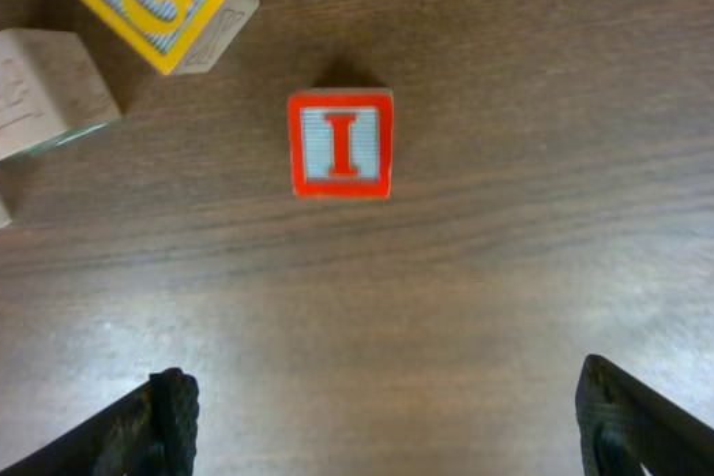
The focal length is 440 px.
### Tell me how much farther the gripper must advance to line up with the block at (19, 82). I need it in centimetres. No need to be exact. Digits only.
6

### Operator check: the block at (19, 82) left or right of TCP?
left

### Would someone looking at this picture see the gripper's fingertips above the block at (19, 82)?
no

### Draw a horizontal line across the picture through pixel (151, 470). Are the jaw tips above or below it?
above

